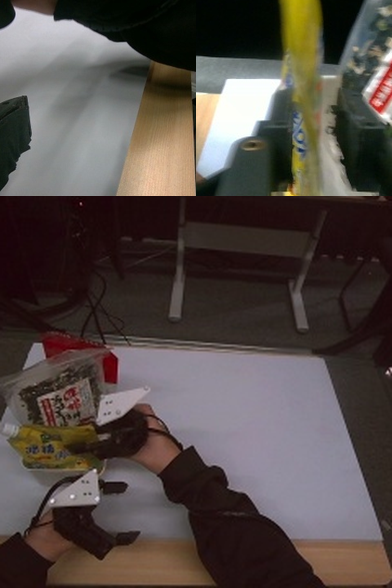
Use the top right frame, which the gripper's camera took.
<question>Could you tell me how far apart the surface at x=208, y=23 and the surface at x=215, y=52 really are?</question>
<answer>about 171 mm</answer>
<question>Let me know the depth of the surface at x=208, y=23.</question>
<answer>about 1124 mm</answer>
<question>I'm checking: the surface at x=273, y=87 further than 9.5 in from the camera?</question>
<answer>yes</answer>
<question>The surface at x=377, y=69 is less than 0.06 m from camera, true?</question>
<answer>no</answer>
